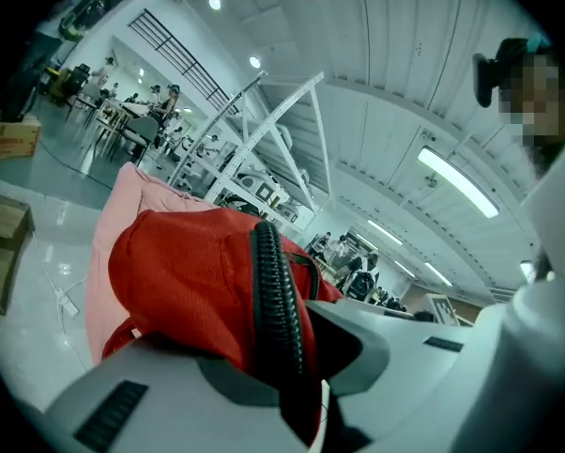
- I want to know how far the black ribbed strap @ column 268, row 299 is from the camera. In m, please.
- Approximately 0.07 meters.
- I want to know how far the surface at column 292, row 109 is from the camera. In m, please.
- Approximately 1.05 meters.
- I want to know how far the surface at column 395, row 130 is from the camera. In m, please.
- Approximately 1.36 meters.
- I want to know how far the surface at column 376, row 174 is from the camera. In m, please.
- Approximately 2.46 meters.
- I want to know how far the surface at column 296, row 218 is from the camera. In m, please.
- Approximately 2.42 meters.
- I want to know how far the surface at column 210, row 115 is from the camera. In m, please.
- Approximately 4.48 meters.
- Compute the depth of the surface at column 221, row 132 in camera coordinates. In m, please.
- Roughly 4.76 meters from the viewpoint.
